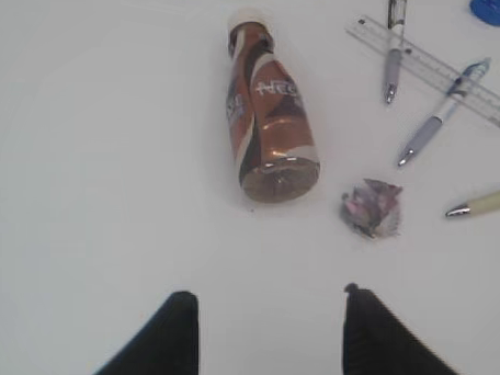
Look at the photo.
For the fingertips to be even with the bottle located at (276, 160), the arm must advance 231 mm.
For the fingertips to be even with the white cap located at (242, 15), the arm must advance 357 mm.
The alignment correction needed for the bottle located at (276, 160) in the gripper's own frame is 6 mm to the right and 36 mm down.
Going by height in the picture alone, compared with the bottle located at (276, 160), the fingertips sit lower.
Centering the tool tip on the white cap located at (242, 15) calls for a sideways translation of 20 mm to the left.
